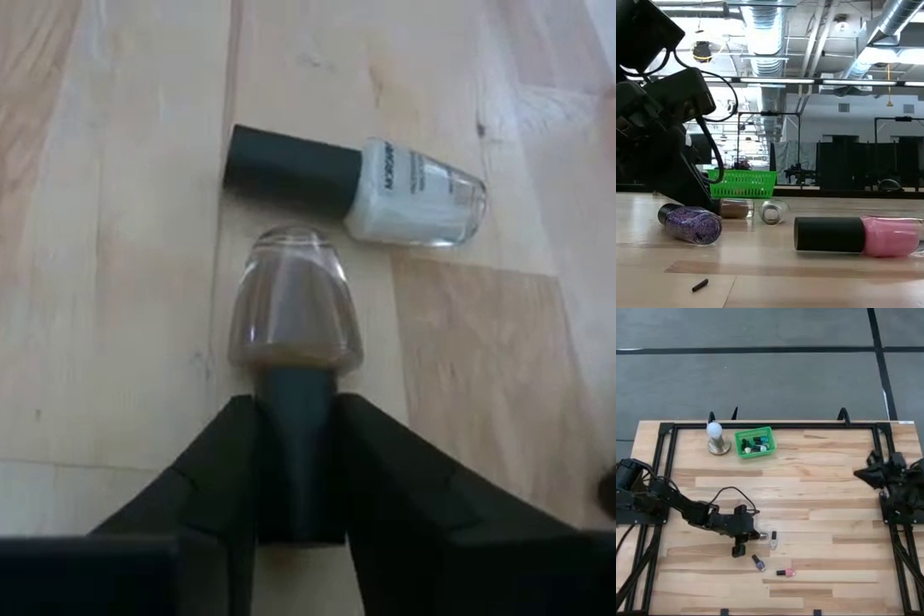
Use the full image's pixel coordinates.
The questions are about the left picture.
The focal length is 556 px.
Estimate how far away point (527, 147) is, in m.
0.158
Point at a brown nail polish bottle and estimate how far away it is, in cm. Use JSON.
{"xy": [295, 317], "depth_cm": 10.6}
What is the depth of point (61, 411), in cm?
10.5
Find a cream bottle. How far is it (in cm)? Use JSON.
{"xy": [356, 172], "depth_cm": 12.4}
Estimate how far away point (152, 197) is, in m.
0.131
